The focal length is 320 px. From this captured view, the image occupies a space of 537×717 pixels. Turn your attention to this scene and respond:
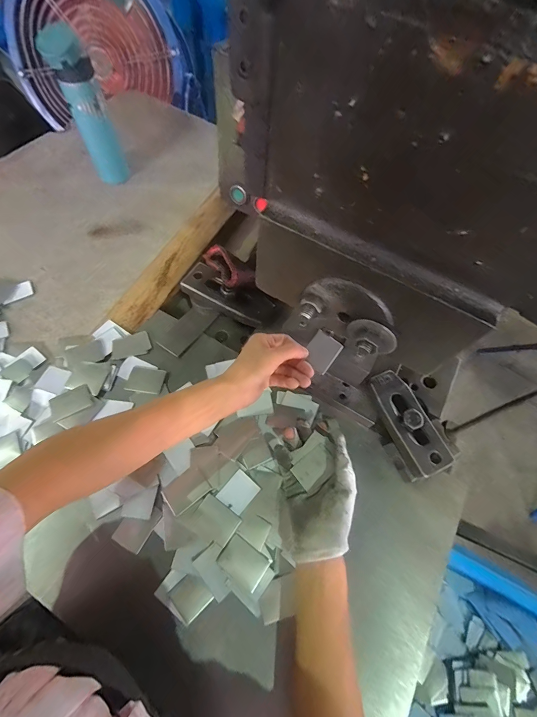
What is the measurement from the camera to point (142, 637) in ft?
1.173

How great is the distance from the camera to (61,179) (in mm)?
669

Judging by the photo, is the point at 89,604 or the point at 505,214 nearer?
the point at 505,214

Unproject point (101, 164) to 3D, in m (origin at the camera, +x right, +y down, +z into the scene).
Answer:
(-0.353, -0.409, 0.665)

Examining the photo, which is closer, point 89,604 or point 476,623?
point 89,604

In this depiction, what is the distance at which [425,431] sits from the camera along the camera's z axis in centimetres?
38.6

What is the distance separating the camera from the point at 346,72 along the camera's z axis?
13.5 cm

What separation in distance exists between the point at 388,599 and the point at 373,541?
0.186 feet

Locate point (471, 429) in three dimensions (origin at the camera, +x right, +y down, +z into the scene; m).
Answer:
(0.814, 0.286, 1.264)

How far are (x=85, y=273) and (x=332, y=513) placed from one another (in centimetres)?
56.5

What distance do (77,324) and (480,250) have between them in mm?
559

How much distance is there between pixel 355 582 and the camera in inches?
14.50

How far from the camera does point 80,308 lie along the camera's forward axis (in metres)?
0.541

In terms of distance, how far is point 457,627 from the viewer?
0.507 meters

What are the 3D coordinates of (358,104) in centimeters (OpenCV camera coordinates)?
(4.1, -11.5, 14.3)

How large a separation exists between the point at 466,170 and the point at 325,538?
303mm

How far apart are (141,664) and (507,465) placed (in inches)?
53.69

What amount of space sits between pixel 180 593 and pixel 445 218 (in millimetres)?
403

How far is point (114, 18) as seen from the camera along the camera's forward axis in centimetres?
83.7

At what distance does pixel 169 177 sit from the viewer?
686 millimetres

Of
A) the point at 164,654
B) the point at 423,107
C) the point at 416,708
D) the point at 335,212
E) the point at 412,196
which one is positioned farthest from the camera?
the point at 416,708

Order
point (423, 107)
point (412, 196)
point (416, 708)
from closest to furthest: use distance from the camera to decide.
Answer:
point (423, 107) → point (412, 196) → point (416, 708)
